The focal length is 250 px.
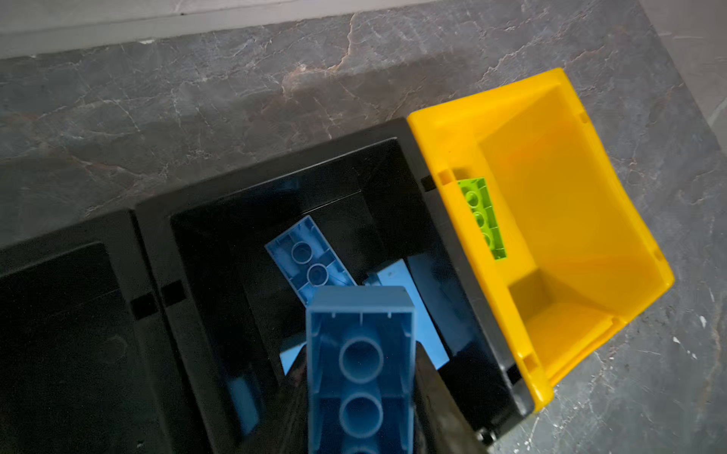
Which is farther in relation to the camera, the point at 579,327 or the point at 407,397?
the point at 579,327

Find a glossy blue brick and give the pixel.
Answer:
(360, 345)

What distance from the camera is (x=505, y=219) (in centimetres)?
22.5

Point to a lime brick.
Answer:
[482,216]

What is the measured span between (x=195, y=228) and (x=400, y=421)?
106 millimetres

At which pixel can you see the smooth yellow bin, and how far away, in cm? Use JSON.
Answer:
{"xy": [570, 177], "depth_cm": 17.2}

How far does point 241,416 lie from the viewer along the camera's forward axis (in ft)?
0.304

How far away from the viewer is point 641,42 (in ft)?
1.104

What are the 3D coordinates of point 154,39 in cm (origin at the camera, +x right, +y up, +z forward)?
(-15.4, 12.1, 18.7)

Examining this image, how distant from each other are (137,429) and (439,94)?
1.001ft

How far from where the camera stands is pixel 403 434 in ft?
0.229

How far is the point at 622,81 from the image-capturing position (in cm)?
30.9

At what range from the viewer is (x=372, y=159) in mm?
135

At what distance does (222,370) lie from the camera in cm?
9.2

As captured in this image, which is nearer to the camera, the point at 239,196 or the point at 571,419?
the point at 239,196

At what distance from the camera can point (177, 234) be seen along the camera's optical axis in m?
0.096

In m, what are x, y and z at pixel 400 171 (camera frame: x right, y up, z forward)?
(0.019, 0.021, 0.131)

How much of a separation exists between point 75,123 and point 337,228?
17.9cm

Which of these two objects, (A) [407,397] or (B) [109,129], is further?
(B) [109,129]

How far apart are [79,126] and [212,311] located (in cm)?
16.3
